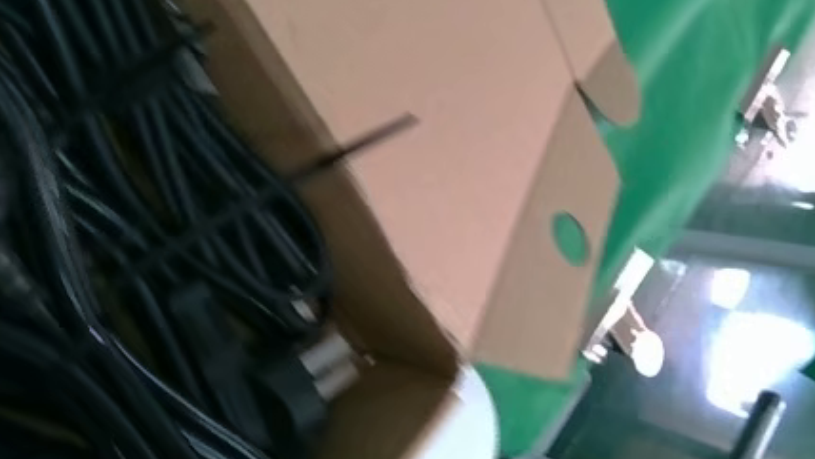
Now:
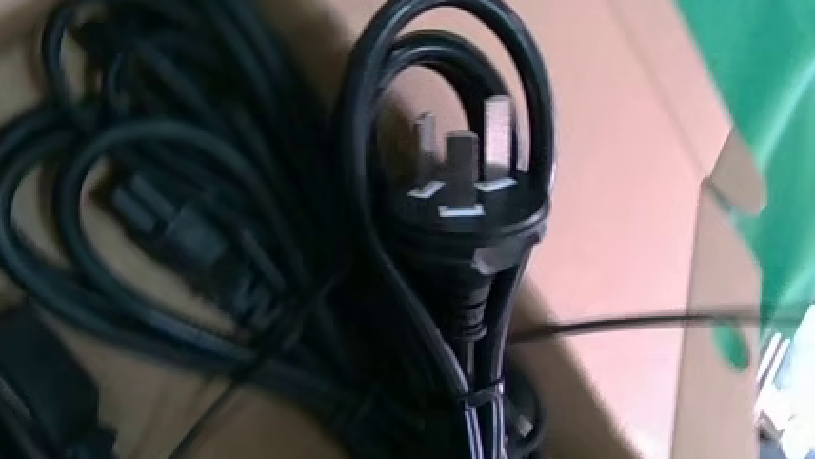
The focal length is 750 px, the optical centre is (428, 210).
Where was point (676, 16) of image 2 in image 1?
out of view
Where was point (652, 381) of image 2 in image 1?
[468, 253]
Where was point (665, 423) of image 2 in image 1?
[479, 295]
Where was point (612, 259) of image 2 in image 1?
[439, 124]
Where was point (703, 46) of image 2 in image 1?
out of view
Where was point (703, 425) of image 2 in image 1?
[522, 306]
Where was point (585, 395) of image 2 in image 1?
[381, 247]
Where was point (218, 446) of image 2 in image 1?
out of view
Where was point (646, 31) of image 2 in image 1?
out of view
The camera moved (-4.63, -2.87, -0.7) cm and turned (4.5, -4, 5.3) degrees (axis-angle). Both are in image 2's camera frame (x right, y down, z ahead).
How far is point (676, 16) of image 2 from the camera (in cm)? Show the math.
In image 1: out of view, so can't triangulate
Depth by eye ≈ 37.6 cm
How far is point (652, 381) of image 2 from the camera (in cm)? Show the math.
In image 1: (468, 253)
Lens distortion: small
With the camera's turn undone = (468, 253) rotated by (-4.5, 4, -5.3) degrees = (528, 307)
Parallax in x = 528 - 652 = -124 px
Pixels from centre = 528 - 428 = 100 px
Depth = (focal length · move right - pixels from centre · move ahead) / parallax = (750 · (-4.63) - 100 · (-0.7)) / (-124) = (-3472.5 - (-70)) / (-124) = -3402.5 / (-124) = 27.4 cm
